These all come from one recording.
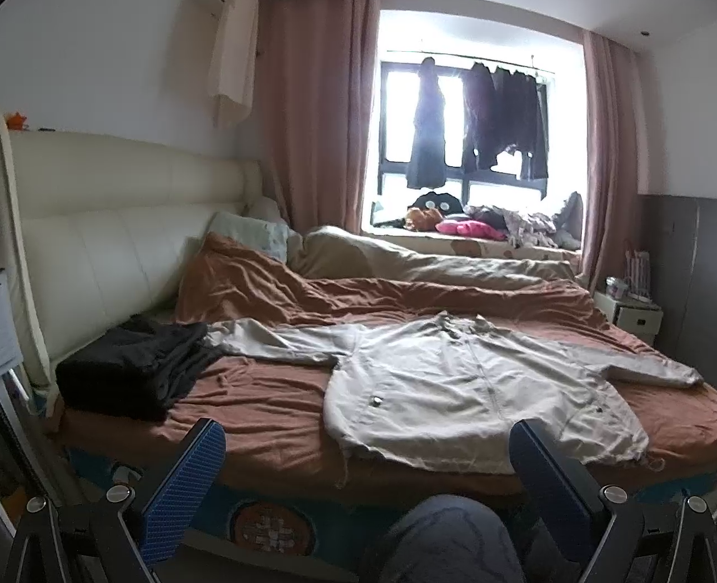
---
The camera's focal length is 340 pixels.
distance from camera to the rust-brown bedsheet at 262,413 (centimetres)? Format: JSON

{"answer_cm": 55.5}

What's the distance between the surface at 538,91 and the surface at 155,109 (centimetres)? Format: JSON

{"answer_cm": 253.6}

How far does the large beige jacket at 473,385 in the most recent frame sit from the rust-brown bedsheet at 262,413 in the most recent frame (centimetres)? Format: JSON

{"answer_cm": 42.4}

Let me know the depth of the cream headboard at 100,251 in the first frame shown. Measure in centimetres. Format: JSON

{"answer_cm": 78.9}

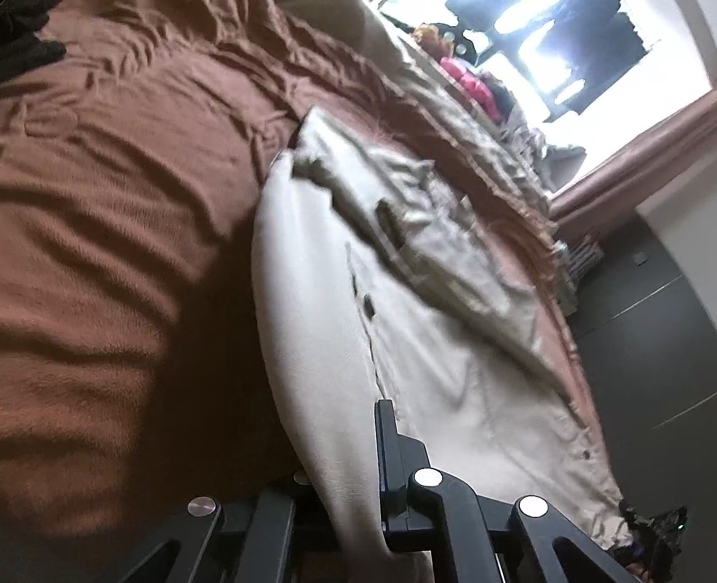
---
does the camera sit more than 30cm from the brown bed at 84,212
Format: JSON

{"answer": false}

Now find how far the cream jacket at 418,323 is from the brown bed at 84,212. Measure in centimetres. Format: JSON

{"answer_cm": 31.7}

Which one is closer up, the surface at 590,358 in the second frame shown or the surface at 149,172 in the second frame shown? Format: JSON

{"answer": "surface at 149,172 in the second frame shown"}

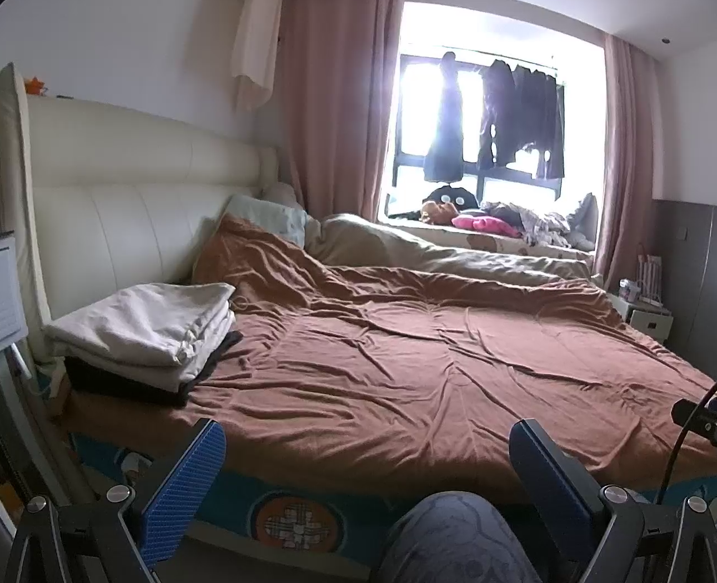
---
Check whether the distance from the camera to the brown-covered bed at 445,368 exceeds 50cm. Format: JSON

{"answer": true}

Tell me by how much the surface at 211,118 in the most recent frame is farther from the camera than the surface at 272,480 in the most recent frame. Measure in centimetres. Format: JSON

{"answer_cm": 94.8}

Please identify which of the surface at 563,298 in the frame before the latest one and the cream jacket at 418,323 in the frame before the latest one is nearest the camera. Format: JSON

{"answer": "cream jacket at 418,323 in the frame before the latest one"}

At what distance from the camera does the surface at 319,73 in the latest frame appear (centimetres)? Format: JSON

{"answer_cm": 172.7}

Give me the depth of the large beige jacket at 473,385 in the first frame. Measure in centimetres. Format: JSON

{"answer_cm": 66.3}

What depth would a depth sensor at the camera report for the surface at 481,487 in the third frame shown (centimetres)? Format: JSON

{"answer_cm": 38.2}

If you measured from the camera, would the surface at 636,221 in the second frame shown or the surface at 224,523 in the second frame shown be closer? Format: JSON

{"answer": "surface at 224,523 in the second frame shown"}

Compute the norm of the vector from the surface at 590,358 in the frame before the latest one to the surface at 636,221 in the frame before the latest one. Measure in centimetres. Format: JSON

{"answer_cm": 101.8}

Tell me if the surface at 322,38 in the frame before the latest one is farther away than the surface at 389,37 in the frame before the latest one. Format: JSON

{"answer": false}

